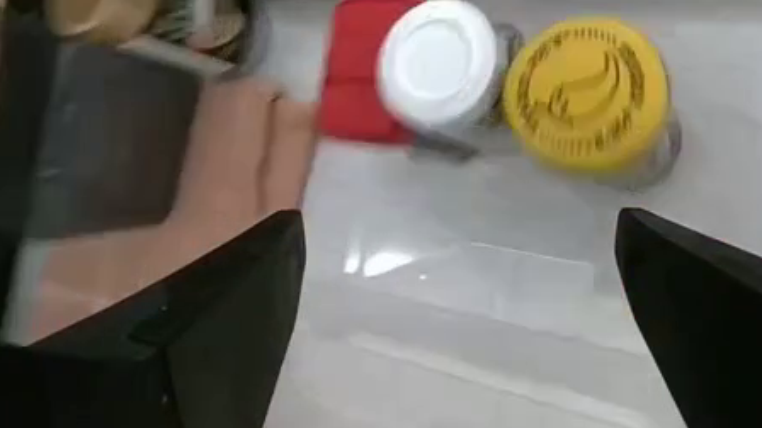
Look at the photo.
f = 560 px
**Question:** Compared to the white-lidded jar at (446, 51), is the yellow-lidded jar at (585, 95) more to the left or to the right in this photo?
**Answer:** right

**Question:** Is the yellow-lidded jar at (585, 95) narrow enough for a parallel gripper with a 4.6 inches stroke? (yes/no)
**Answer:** Yes

